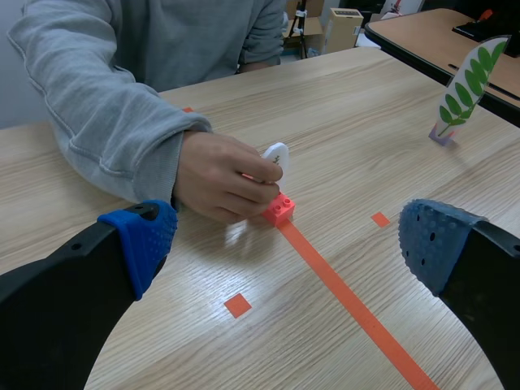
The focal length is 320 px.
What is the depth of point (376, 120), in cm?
55.4
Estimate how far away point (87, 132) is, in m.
0.332
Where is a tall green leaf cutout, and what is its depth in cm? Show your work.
Pixel: (467, 86)
Endpoints: (453, 77), (482, 95)
Span in the image = sqrt((482 - 453)^2 + (95 - 77)^2) = 34 px
Actual span ≈ 5.0 cm
Distance from the camera = focal length * actual span / span in the image = 320 * 5.0 / 34 = 47.1 cm
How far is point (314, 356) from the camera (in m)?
0.299
